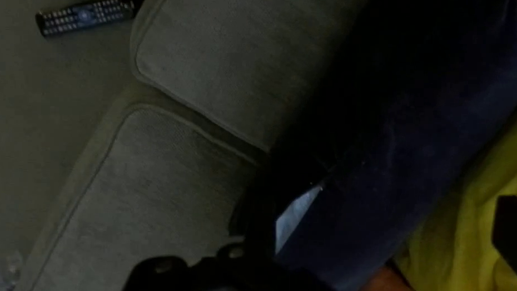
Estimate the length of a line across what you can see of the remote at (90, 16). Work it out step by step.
Real size: about 5.5 cm
Edge pixels: (87, 0), (93, 27)
Size in the image = sqrt((93 - 87)^2 + (27 - 0)^2) = 28 px
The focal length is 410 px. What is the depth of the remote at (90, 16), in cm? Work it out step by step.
Depth = focal length * real size / size in the image = 410 * 5.5 / 28 = 80.5 cm
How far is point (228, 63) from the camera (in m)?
0.477
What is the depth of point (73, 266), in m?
0.550
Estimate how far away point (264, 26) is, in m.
0.467
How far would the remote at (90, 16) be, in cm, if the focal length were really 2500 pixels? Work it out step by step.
Depth = focal length * real size / size in the image = 2500 * 5.5 / 28 = 491.1 cm
